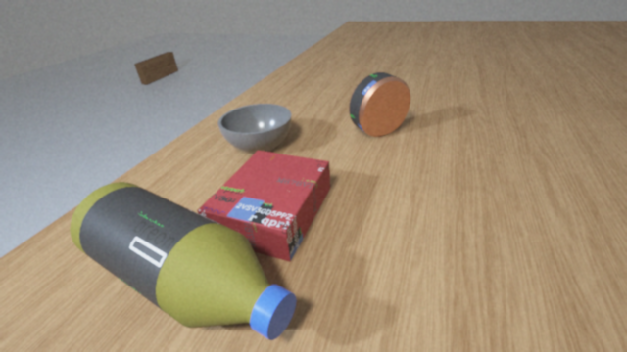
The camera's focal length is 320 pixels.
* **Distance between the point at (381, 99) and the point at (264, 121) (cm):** 17.8 cm
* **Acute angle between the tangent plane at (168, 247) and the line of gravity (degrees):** 69 deg
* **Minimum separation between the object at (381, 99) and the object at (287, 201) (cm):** 11.2 cm
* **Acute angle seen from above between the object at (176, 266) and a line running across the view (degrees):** 32 deg
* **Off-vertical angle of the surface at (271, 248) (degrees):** 0 deg
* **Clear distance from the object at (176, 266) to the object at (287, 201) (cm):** 0.8 cm
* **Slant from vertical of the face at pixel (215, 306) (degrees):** 22 deg
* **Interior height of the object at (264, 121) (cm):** 3.9 cm
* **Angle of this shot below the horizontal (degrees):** 35 deg
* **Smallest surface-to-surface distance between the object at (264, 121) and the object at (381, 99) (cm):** 8.0 cm
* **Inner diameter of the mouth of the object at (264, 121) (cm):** 9.2 cm
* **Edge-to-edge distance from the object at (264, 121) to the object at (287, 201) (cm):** 3.6 cm
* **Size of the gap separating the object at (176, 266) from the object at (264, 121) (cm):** 13.1 cm
